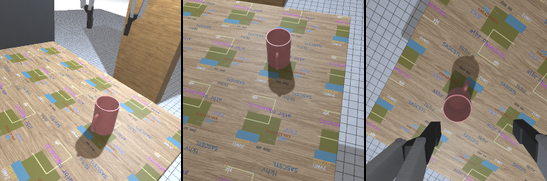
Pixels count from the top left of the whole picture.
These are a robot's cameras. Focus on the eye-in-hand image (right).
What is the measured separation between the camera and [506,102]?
0.482m

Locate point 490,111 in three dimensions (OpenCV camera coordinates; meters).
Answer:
(0.119, 0.075, 0.492)

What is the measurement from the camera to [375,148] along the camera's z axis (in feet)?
4.229

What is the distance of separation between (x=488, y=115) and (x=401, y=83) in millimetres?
313

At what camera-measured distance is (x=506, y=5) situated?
42.8 centimetres

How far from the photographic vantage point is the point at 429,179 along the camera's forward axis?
4.334ft

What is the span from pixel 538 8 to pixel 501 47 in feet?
0.489

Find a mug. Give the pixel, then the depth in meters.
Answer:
[458, 104], 0.489 meters

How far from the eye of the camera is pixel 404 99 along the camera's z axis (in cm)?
50.1

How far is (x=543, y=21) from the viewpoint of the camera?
429mm

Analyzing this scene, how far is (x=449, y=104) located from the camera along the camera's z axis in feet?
1.601

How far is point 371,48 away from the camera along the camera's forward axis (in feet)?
3.694

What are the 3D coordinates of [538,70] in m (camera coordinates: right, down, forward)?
(0.263, -0.063, 0.456)
